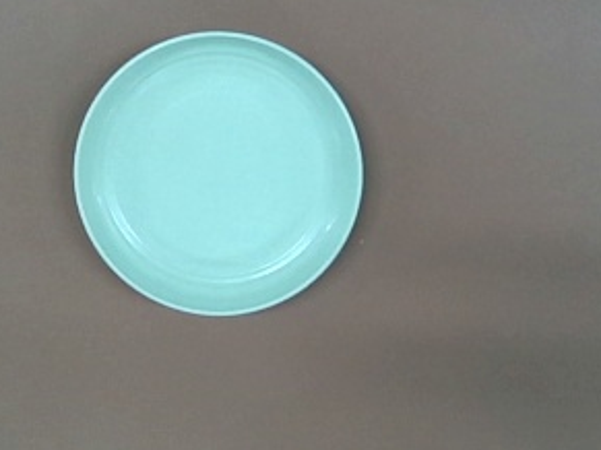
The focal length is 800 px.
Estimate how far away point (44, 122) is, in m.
0.571
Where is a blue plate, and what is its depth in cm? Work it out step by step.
Position in the image: (219, 170)
Edge pixels: (75, 174), (362, 174)
Size in pixels = 362 − 75 = 287 px
Real size ≈ 20.0 cm
Distance = focal length × real size ÷ size in pixels = 800 × 20.0 ÷ 287 = 55.7 cm
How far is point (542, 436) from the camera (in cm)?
61.4
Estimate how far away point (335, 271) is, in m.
0.590
